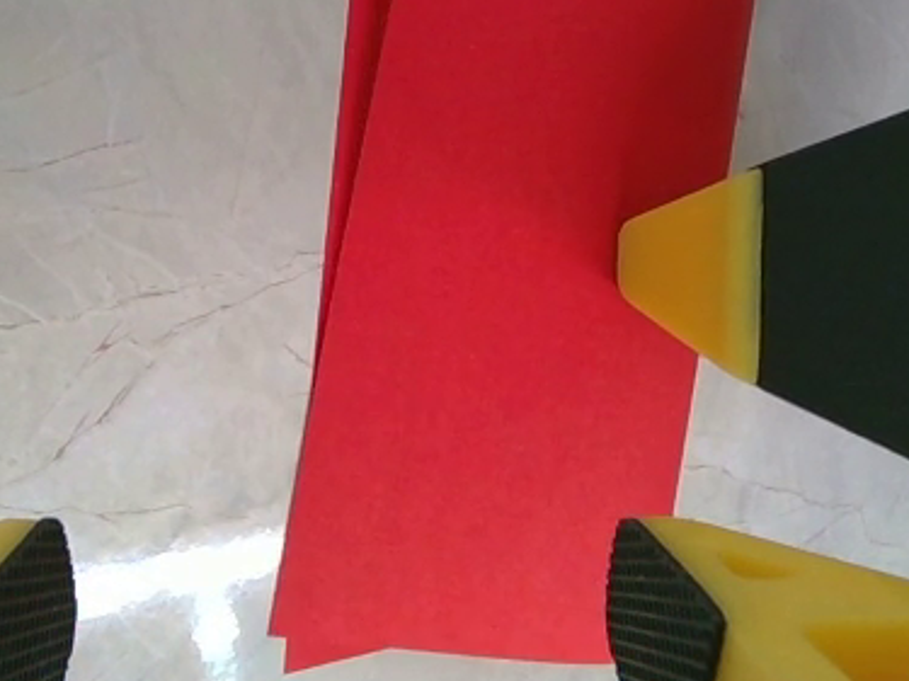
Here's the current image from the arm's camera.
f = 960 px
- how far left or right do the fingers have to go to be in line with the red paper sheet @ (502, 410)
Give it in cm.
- The side offset from the fingertips to the red paper sheet @ (502, 410) works out to 3.5 cm to the right.
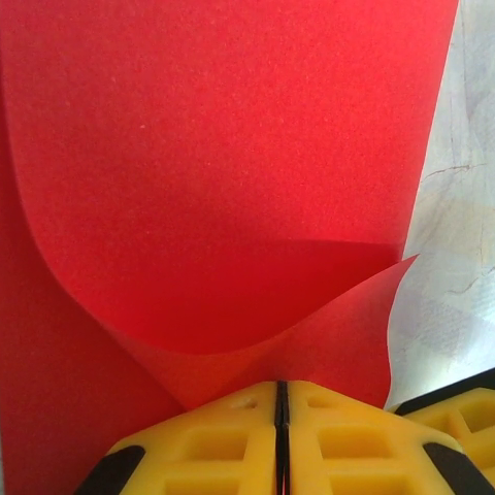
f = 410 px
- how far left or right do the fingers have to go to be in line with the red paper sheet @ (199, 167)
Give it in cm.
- The side offset from the fingertips to the red paper sheet @ (199, 167) works out to 1.3 cm to the left.
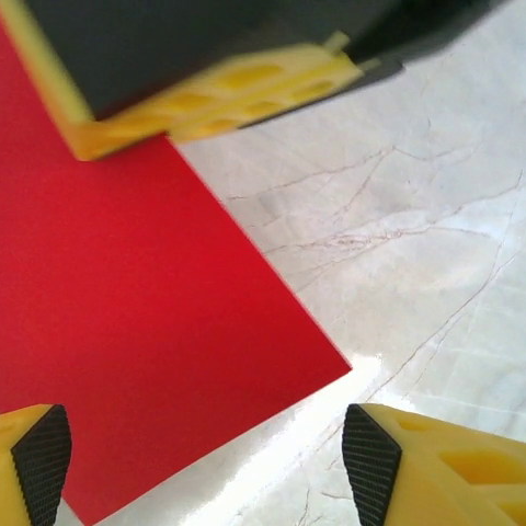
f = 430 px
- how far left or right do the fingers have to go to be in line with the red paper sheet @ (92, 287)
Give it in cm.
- The side offset from the fingertips to the red paper sheet @ (92, 287) works out to 2.9 cm to the left.
